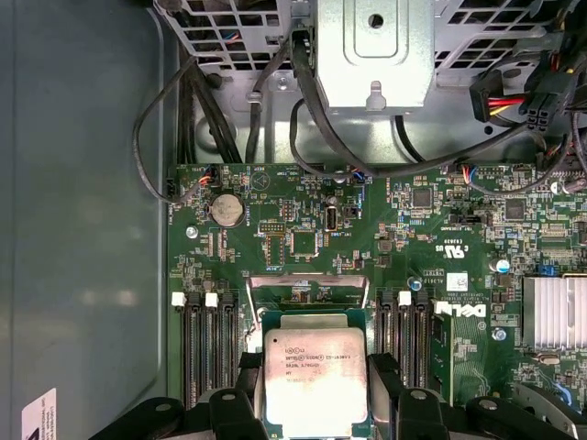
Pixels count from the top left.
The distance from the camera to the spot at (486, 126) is 24.0 cm.
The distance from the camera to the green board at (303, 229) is 23.1 cm.
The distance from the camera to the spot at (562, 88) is 13.9 cm.
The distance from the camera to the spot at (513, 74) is 23.7 cm.
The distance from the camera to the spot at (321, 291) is 23.0 cm.
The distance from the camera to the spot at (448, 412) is 10.6 cm.
